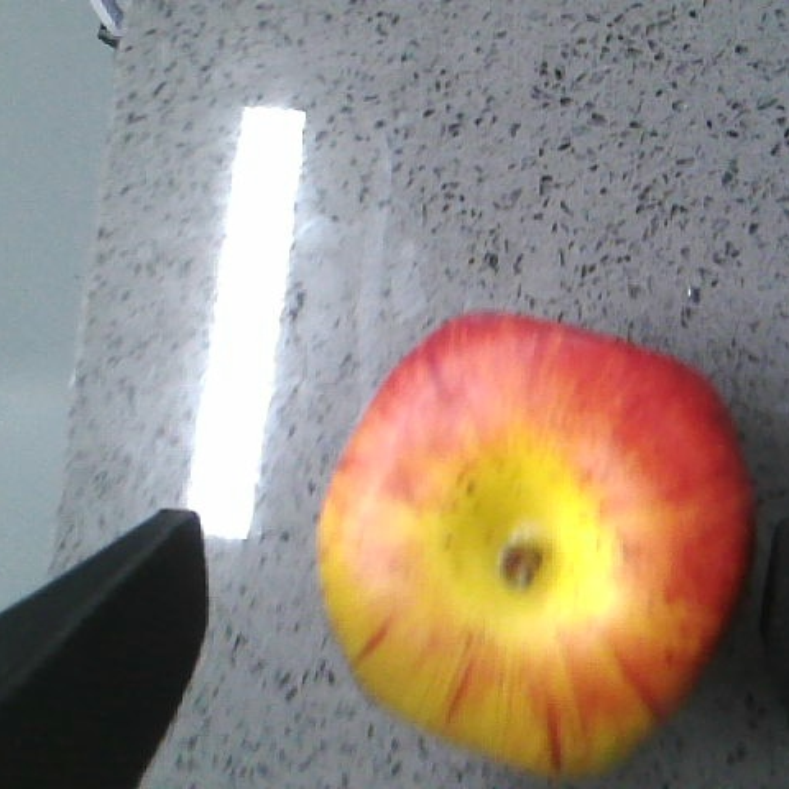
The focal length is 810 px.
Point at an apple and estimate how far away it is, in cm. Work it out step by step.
Location: (536, 518)
Endpoints: (453, 740), (614, 337)
Size in pixels = sqrt((614 - 453)**2 + (740 - 337)**2) = 434 px
Real size ~ 6.6 cm
Distance from the camera = focal length * real size / size in pixels = 810 * 6.6 / 434 = 12.3 cm
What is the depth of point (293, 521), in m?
0.199
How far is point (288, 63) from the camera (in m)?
0.207
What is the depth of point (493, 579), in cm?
11.6
